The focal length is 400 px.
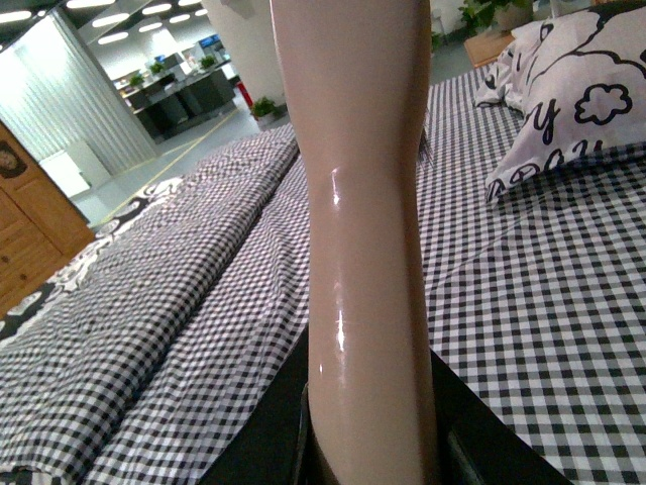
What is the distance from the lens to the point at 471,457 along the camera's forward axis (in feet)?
0.208

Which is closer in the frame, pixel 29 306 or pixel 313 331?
pixel 313 331

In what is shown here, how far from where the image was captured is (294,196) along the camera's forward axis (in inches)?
47.58

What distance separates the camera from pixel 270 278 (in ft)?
2.863

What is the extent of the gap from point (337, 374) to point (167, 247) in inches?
43.28

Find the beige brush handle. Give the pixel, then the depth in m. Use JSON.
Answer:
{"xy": [363, 202], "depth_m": 0.078}

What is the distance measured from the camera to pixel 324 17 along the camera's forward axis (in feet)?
0.298

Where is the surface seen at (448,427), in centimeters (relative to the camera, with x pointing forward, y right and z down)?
(7.0, 2.2, 3.2)

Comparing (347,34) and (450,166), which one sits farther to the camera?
(450,166)

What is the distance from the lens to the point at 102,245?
1.587 metres

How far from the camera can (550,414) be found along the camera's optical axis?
404mm

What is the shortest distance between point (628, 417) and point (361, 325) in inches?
17.15

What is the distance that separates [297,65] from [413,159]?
36 mm

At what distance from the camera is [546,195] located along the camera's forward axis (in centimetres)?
68.2

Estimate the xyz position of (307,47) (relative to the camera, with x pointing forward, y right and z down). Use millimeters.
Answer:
(92, -4, -46)

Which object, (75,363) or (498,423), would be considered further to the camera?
(75,363)

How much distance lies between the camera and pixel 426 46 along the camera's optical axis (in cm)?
9.2

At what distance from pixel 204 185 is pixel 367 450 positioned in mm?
1436
